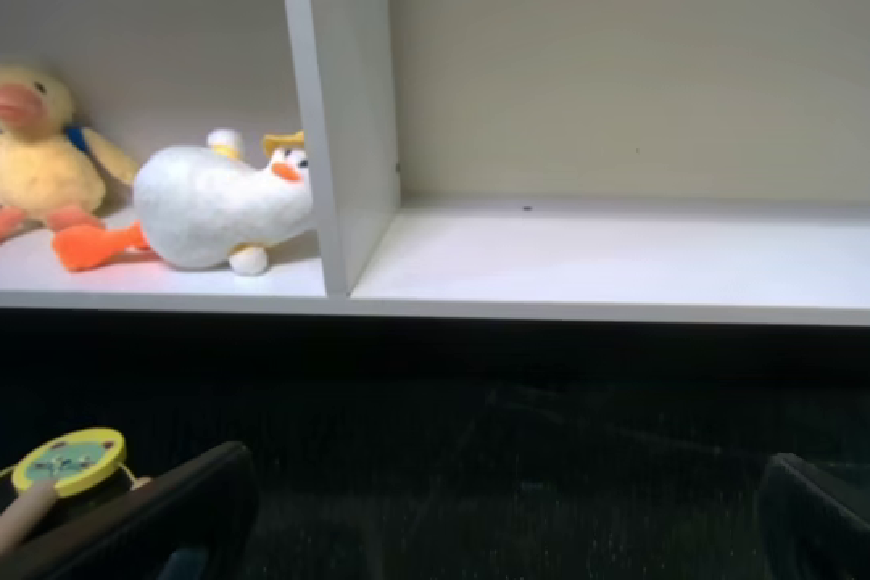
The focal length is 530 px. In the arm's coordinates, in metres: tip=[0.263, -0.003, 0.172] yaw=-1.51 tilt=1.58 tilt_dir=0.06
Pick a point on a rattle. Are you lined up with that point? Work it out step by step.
Rattle: at (68, 461)
Going straight down, the gripper lands: below the picture
Gap right in the picture ≈ -0.258 m
Gap up in the picture ≈ 0.142 m
Picture right, in the arm's axes = (cos(yaw), sin(yaw)) = (cos(-1.51), sin(-1.51)) = (0.061, -0.998)
Picture up, in the arm's axes = (-sin(yaw), cos(yaw)) = (0.998, 0.061)
Move = gap right * picture right + gap up * picture up = -0.258 * (0.061, -0.998) + 0.142 * (0.998, 0.061) = (0.126, 0.266) m
New position = tip + move = (0.263, -0.003) + (0.126, 0.266) = (0.389, 0.263) m
Distance to move = sqrt(0.126^2 + 0.266^2) = 0.294 m
Lined up (within 0.02 m)? 0.294 >= 0.02, so no
